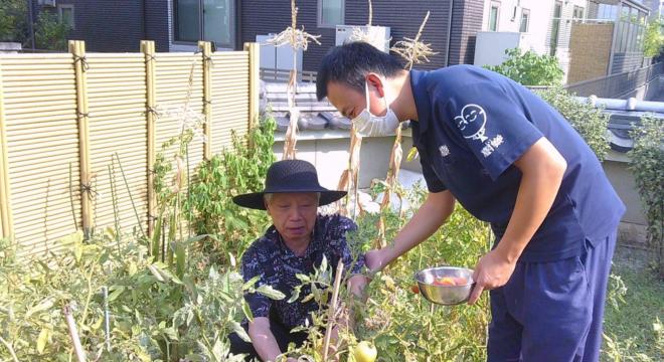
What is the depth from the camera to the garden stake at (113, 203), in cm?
175.9
